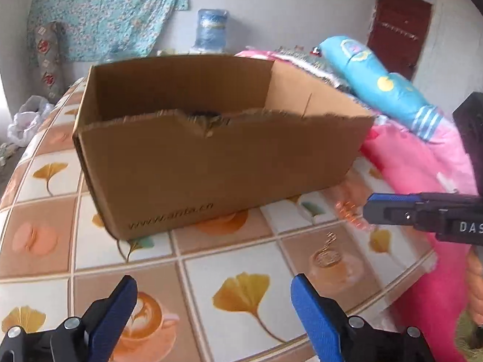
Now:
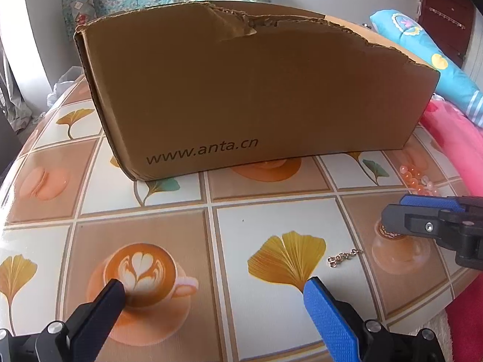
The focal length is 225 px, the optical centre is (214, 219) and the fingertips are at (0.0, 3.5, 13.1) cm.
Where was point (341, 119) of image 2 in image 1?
[280, 177]
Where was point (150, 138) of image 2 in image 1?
[131, 212]
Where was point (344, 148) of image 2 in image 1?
[285, 194]
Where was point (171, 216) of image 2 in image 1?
[151, 268]
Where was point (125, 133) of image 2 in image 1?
[113, 211]
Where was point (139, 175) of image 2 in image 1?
[121, 236]
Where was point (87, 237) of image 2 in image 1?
[84, 288]
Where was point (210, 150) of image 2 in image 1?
[176, 215]
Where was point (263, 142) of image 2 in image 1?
[217, 204]
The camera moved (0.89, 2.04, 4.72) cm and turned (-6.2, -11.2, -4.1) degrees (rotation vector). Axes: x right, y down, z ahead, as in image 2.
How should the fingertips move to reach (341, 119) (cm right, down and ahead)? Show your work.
In image 1: (280, 177)
Lens distortion: too large to triangulate
Depth by eye: about 14.1 cm
Right of the camera: about 9.8 cm
Down from the camera: about -7.7 cm
From the fingertips = (right, down, depth) - fingertips = (9.8, -7.7, 14.1) - (0.0, 3.5, 13.1) = (9.8, -11.2, 1.0) cm
Is that point where the fingertips would close? no
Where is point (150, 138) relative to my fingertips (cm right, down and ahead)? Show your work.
In image 1: (131, 212)
Lens distortion: too large to triangulate
Depth by eye: about 12.6 cm
Right of the camera: about -3.9 cm
Down from the camera: about -4.9 cm
From the fingertips = (right, down, depth) - fingertips = (-3.9, -4.9, 12.6) - (0.0, 3.5, 13.1) = (-3.9, -8.4, -0.5) cm
Is that point where the fingertips would close? no
